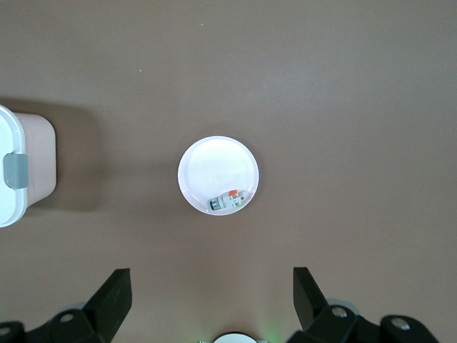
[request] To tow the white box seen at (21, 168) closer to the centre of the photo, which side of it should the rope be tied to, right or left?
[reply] right
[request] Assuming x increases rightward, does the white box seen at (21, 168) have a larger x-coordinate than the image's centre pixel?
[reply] no
